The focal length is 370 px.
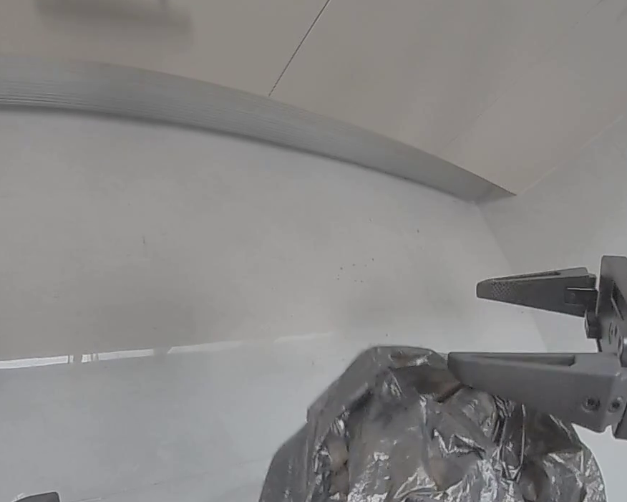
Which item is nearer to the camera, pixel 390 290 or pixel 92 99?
pixel 92 99

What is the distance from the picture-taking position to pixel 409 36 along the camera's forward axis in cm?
45.4

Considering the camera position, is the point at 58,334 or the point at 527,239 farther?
the point at 527,239

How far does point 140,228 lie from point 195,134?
0.670ft

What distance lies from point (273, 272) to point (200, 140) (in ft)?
0.745

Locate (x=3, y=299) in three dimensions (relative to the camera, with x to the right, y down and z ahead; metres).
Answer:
(-0.264, 0.032, 0.245)

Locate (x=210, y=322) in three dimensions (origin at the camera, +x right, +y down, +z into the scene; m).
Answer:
(-0.104, 0.071, 0.360)

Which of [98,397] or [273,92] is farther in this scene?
[273,92]

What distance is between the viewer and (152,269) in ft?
1.161

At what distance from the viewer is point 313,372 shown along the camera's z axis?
40.6cm

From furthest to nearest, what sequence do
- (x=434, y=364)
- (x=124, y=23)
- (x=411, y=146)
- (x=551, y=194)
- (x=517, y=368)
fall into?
1. (x=551, y=194)
2. (x=411, y=146)
3. (x=124, y=23)
4. (x=434, y=364)
5. (x=517, y=368)

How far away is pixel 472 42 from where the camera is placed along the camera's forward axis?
0.490m

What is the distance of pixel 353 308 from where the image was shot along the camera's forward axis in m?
0.507

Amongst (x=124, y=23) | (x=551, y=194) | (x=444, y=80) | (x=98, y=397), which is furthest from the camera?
(x=551, y=194)

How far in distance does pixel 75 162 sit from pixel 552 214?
1014mm

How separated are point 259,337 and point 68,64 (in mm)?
381

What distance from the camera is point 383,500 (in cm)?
10.0

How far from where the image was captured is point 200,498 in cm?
25.5

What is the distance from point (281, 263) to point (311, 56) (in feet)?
0.837

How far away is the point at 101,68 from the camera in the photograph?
0.372 metres

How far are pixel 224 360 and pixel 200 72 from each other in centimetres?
31.8

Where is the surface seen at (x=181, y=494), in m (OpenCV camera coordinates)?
(-0.102, 0.199, 0.248)

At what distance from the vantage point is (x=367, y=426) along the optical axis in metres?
0.123
